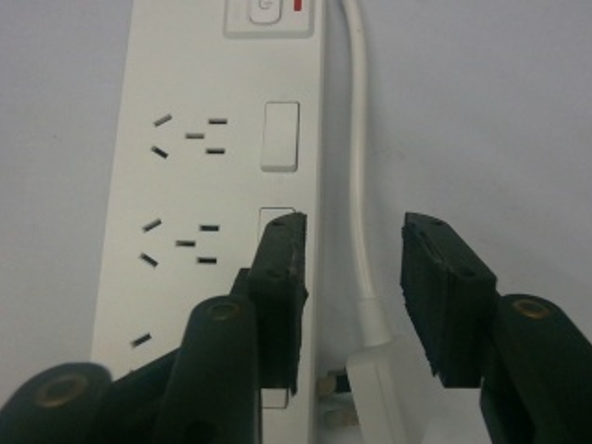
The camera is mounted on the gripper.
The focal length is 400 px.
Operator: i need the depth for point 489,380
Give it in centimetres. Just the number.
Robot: 6.9
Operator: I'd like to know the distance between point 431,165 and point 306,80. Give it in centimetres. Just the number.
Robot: 6.6
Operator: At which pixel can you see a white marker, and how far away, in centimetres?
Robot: white marker not visible
